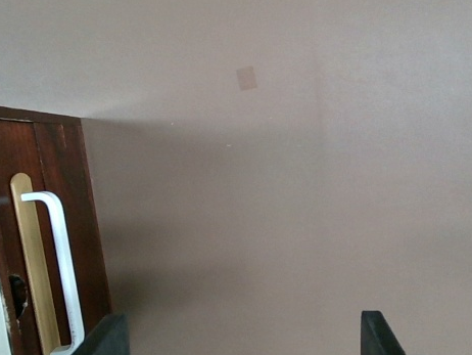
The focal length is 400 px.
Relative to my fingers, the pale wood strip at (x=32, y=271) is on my left.
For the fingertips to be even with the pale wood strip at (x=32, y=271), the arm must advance 21.1 centimetres.
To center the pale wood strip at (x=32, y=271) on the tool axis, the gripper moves 22.0 centimetres to the left and 7.9 centimetres down.
